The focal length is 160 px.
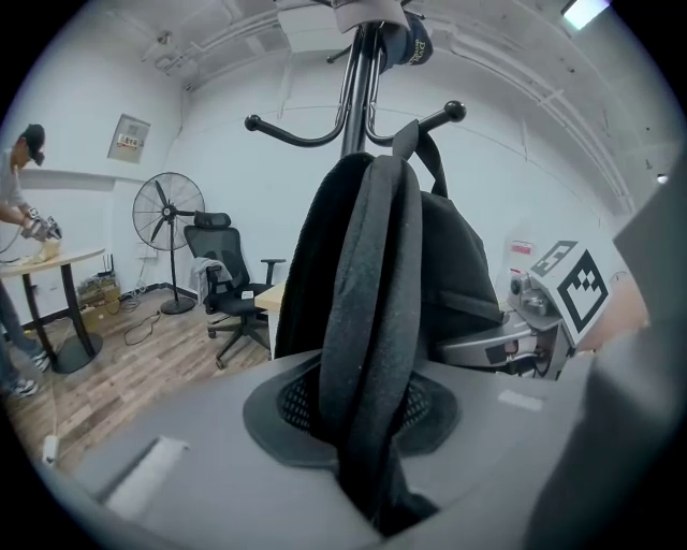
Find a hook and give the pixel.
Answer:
[429, 121]

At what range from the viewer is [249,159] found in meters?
1.22

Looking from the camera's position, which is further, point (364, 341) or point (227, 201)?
point (227, 201)

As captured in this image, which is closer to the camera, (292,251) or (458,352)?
(458,352)

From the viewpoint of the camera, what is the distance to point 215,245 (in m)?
1.13

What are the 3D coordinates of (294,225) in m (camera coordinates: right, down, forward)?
(-0.429, -0.393, 1.300)

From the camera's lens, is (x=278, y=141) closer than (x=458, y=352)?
No

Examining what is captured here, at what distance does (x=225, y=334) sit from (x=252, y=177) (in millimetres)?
1445

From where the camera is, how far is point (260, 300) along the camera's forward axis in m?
0.37

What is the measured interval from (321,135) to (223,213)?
1.13 metres

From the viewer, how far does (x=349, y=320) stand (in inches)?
2.79

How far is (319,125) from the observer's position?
1.11 meters

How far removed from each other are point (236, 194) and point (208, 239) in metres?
0.51

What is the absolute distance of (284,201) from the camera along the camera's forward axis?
1269 mm

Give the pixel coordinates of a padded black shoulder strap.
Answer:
(370,289)

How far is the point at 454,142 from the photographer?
1.02 metres

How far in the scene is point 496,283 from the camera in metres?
1.22

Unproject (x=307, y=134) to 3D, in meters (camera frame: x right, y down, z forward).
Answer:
(-0.331, -1.192, 1.141)

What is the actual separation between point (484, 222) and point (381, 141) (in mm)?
1553
